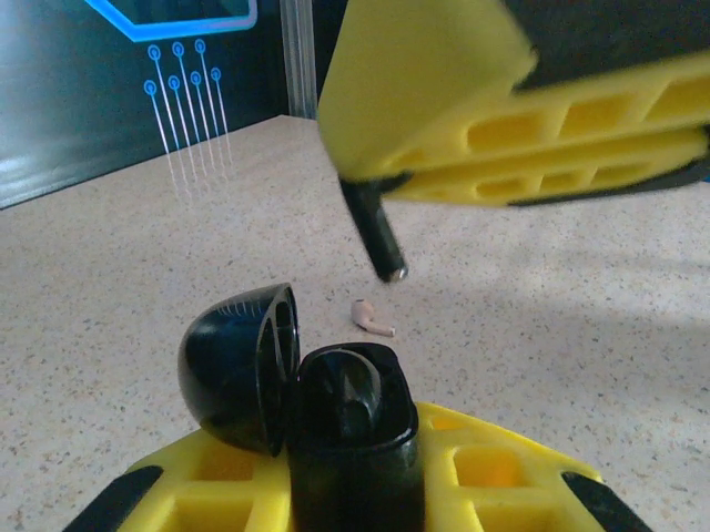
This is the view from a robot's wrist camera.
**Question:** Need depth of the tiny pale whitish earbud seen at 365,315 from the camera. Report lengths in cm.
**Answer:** about 28.0cm

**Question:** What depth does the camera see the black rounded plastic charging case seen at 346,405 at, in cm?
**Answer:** about 5.9cm

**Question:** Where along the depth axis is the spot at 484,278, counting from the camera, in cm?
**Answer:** about 32.7cm

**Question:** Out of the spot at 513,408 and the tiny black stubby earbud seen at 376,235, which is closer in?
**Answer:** the tiny black stubby earbud seen at 376,235

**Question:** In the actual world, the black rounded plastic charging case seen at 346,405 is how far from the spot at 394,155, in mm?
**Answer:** about 37mm

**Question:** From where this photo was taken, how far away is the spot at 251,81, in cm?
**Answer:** about 68.6cm

